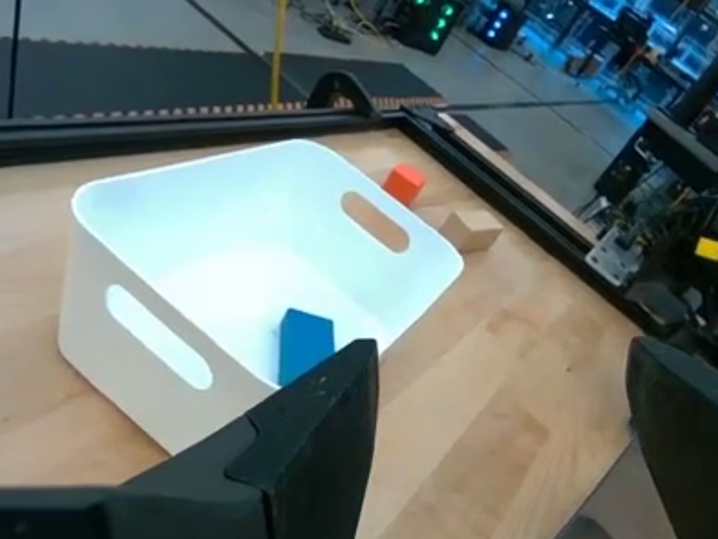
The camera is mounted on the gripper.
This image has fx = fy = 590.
Q: Estimate depth: point (452,315). In cm, please. No need to be exact.
A: Maybe 47 cm.
Q: Give me the range from the camera to the blue block at (304,340). In cm, please. No need to be exact.
A: About 35 cm from the camera.
Q: In terms of distance from the camera, does point (324,298) exceed point (348,64)? Write 1 for yes and 0 for no.
A: 0
Q: How far away does point (284,428) sit from the point where this was shot, in cm? No need to be exact.
A: I'd estimate 7 cm.
Q: At what distance from the camera does point (437,0) appear, in cm? No need to be exact.
A: Maybe 418 cm.
Q: Could you work out the distance between the blue block at (304,340) and point (324,298), in cm? No need to be exact.
A: I'd say 6 cm.
Q: Need to know if point (386,46) is further from the camera than point (269,408). Write 1 for yes and 0 for no.
A: 1
Q: Q: distance between point (269,408) and point (386,46), in cm? No need to be exact.
A: Estimated: 427 cm.
